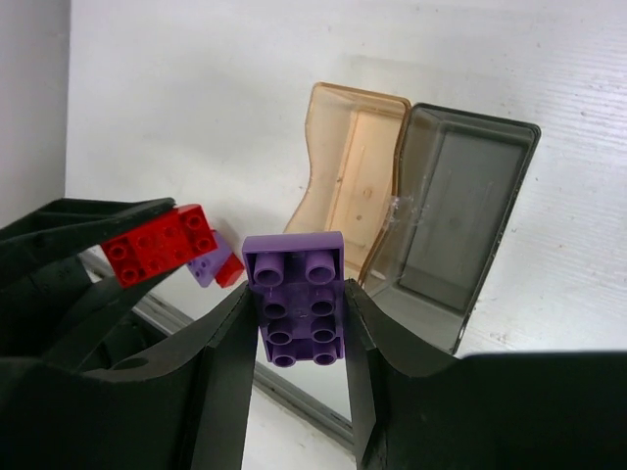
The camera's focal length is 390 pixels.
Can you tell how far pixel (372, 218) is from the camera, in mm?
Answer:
349 mm
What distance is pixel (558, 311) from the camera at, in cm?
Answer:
28.1 cm
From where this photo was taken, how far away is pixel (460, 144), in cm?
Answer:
30.0 cm
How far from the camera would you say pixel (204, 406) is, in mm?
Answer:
72 mm
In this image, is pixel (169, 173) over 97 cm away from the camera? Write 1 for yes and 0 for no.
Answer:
0
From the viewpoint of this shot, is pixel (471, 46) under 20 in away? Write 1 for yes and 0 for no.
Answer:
1
